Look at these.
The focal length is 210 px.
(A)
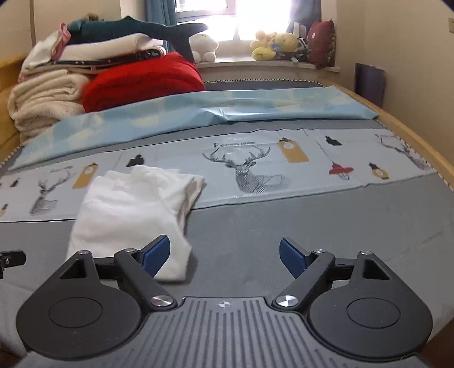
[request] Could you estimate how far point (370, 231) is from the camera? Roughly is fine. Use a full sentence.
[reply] The camera is separated from point (370, 231) by 34 centimetres.
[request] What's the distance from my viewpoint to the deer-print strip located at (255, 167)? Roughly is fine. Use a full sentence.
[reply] The photo places the deer-print strip located at (255, 167) at a depth of 53 centimetres.
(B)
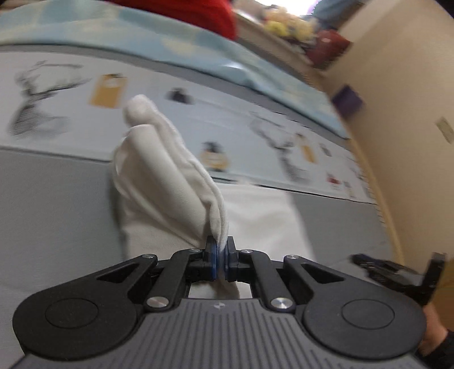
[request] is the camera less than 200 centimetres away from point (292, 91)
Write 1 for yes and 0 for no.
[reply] 1
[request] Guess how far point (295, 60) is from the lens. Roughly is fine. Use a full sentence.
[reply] The depth at point (295, 60) is 128 centimetres.
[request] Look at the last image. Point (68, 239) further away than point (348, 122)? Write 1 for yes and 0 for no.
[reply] 0
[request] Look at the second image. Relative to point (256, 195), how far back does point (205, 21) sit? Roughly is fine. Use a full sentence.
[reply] Along the depth axis, point (205, 21) lies beyond point (256, 195) by 20 centimetres.
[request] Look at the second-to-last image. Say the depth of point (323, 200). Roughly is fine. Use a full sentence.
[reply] The camera sees point (323, 200) at a depth of 42 centimetres.
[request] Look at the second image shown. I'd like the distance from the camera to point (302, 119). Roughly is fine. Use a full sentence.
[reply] The photo places point (302, 119) at a depth of 80 centimetres.
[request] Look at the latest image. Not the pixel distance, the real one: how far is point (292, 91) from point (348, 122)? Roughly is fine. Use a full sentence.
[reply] A string stretched from point (292, 91) to point (348, 122) would measure 82 centimetres.
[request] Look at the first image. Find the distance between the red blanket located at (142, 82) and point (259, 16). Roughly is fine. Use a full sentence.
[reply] The real-world distance between the red blanket located at (142, 82) and point (259, 16) is approximately 166 centimetres.
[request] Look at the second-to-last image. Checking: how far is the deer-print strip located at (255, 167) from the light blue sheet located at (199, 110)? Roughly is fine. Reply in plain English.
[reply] Straight-line distance, the deer-print strip located at (255, 167) to the light blue sheet located at (199, 110): 38 centimetres.
